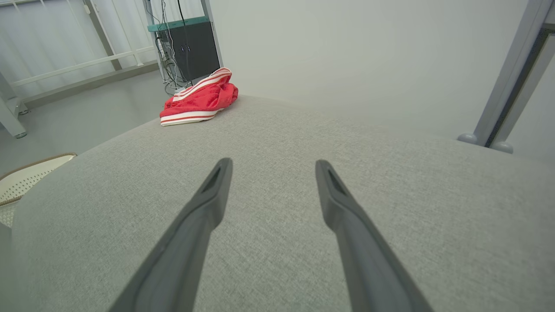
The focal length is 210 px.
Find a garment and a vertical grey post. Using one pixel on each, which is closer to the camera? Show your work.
Garment: pixel (195, 104), depth: about 41.0 cm
Vertical grey post: pixel (97, 25), depth: about 217.3 cm
Compare the depths: 41.0 < 217.3
Answer: garment
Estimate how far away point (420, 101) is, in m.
0.543
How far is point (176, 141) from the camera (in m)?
0.359
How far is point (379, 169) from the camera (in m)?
0.246
